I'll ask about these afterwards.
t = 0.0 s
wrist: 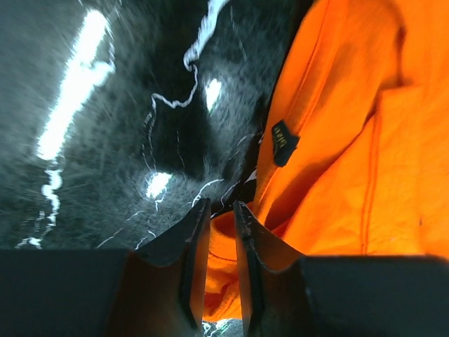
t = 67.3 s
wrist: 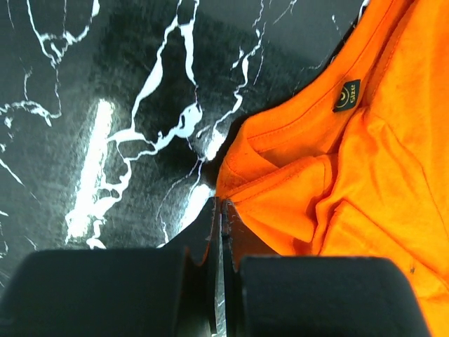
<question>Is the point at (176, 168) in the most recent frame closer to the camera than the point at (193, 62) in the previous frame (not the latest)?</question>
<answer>No</answer>
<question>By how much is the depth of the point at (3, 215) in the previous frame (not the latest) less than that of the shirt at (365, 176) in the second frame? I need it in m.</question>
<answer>0.032 meters</answer>
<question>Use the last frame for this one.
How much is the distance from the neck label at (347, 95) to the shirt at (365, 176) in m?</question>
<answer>About 0.054 meters</answer>
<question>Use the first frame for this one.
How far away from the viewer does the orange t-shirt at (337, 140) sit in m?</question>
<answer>About 0.155 meters</answer>
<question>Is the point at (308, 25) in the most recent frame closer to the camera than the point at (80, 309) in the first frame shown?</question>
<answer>No</answer>
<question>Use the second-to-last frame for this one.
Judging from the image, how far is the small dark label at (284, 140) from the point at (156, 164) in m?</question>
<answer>About 0.069 meters</answer>
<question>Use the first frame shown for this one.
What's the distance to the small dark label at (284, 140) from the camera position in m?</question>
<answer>About 0.133 meters</answer>
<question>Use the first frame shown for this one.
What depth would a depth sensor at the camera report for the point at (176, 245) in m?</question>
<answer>About 0.083 meters</answer>
